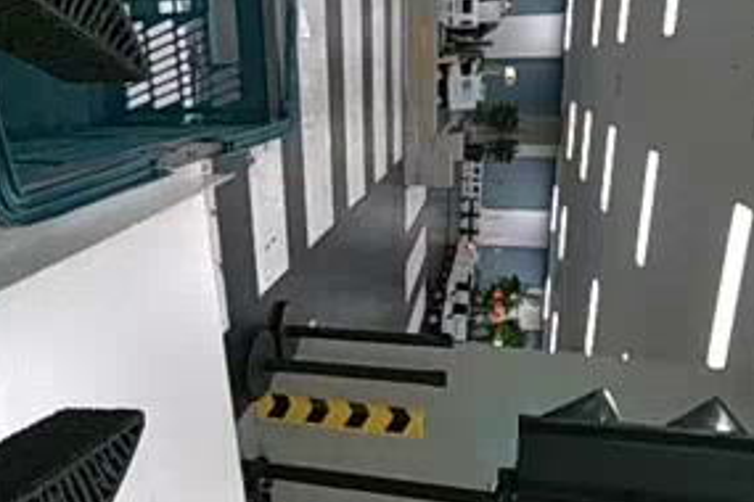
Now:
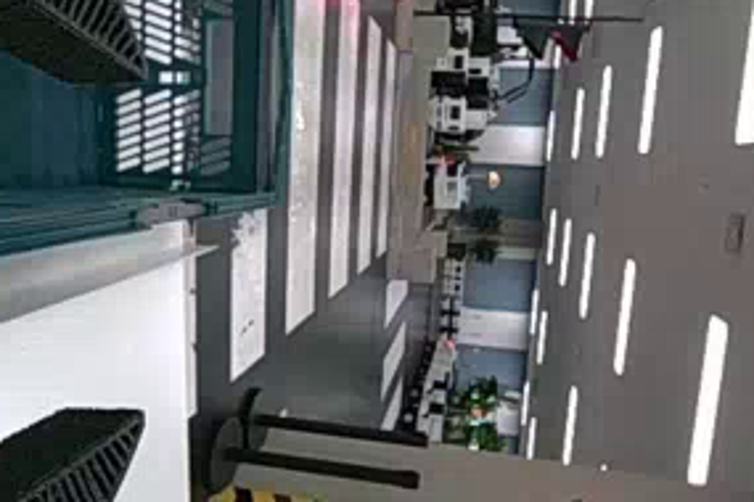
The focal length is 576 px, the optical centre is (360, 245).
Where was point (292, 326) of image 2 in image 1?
[313, 239]
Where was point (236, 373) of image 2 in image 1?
[264, 288]
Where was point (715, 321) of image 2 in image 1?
[740, 209]
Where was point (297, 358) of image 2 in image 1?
[321, 269]
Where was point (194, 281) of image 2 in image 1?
[214, 202]
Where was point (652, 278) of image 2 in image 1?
[675, 168]
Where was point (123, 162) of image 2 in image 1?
[132, 99]
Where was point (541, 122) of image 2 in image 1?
[558, 9]
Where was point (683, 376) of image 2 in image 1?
[706, 265]
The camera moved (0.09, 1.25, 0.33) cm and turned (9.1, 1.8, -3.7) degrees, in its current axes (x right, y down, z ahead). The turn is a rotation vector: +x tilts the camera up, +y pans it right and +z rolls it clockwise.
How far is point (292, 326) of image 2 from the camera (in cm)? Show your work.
Same point in image 1: (313, 239)
Lens distortion: small
Corrected for the turn = (313, 239) rotated by (-9.1, -1.8, 3.7) degrees = (292, 328)
Disparity in y = 328 - 326 = 2 px, too small to triangulate
Depth ≈ 343.3 cm
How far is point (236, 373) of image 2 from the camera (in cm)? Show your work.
Same point in image 1: (264, 288)
Lens distortion: small
Corrected for the turn = (264, 288) rotated by (-9.1, -1.8, 3.7) degrees = (237, 375)
Disparity in y = 375 - 373 = 2 px, too small to triangulate
Depth ≈ 266.7 cm
